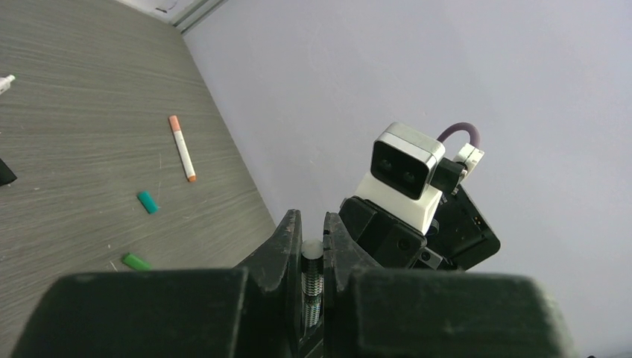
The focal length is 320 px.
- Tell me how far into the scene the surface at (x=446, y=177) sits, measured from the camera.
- about 0.210 m
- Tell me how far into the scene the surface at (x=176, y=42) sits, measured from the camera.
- about 0.683 m
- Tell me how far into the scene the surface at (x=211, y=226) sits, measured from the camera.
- about 0.530 m
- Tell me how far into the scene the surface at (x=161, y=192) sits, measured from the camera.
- about 0.465 m
